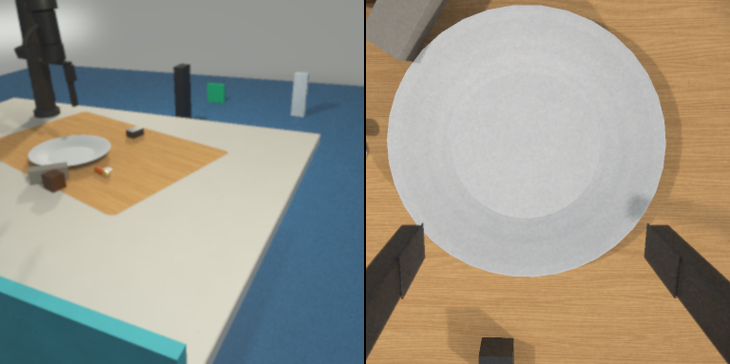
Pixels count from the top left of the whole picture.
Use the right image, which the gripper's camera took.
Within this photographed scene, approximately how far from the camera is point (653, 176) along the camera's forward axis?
10.29 inches

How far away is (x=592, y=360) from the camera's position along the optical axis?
13.34 inches

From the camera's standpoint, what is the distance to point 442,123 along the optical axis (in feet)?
0.823

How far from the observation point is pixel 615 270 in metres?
0.309

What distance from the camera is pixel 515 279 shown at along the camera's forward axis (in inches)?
12.08

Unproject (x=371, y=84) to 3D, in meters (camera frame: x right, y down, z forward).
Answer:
(-0.140, -0.077, 0.245)

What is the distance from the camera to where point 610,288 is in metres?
0.314

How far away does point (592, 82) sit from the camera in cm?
24.7

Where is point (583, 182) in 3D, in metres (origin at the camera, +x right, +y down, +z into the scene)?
(0.028, 0.000, 0.277)

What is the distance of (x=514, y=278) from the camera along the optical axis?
0.307 meters

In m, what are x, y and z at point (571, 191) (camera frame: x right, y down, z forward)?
(0.019, 0.007, 0.279)

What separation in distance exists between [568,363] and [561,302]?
0.069 metres

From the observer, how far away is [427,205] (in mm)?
263
